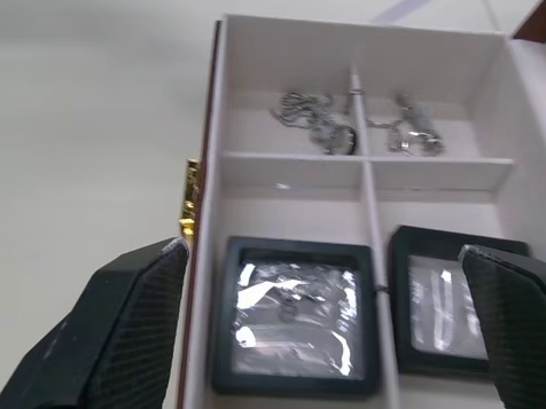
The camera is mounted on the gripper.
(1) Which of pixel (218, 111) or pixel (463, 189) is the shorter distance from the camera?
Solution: pixel (218, 111)
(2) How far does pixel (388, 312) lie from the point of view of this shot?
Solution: ~19.8 cm
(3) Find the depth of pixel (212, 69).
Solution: ~23.1 cm
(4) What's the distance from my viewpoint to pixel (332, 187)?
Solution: ~24.4 cm
